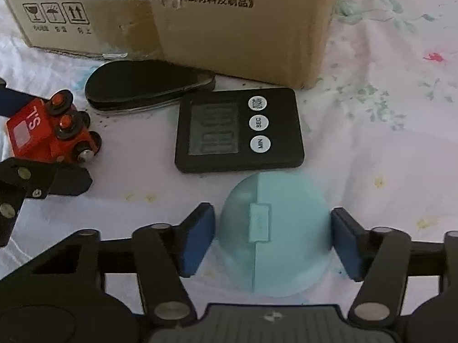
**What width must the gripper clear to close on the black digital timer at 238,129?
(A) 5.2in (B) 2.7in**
(B) 2.7in

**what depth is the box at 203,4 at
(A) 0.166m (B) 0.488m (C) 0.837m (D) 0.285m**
(A) 0.166m

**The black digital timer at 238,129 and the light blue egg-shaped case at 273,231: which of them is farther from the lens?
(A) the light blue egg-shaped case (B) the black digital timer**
(B) the black digital timer

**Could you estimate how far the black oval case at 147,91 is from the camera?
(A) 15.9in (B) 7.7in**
(B) 7.7in

